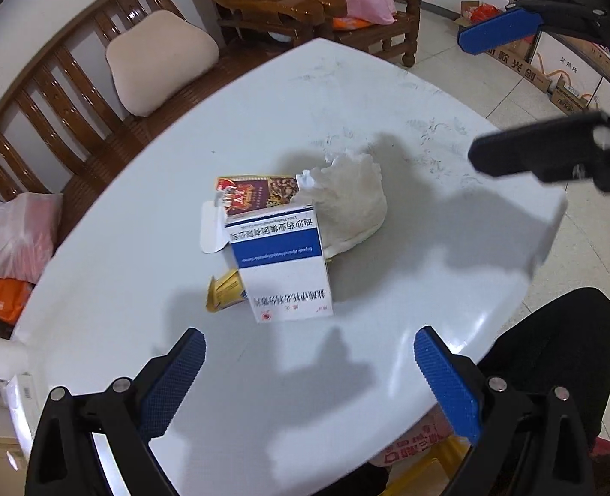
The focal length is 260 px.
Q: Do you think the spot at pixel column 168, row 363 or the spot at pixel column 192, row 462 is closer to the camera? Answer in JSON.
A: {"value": "spot at pixel column 168, row 363"}
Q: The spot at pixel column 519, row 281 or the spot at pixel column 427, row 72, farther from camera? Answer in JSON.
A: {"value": "spot at pixel column 427, row 72"}
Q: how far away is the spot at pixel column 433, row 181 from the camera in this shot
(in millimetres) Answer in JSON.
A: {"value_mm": 228}
